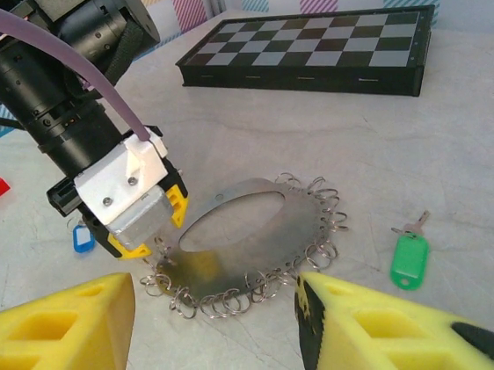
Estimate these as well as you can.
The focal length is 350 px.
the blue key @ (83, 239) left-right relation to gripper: left
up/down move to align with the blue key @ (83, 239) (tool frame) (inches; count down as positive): 7
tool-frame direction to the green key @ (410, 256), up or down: down
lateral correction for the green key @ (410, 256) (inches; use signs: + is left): -6
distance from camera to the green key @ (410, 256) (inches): 10
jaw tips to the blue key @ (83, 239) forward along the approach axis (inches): 9
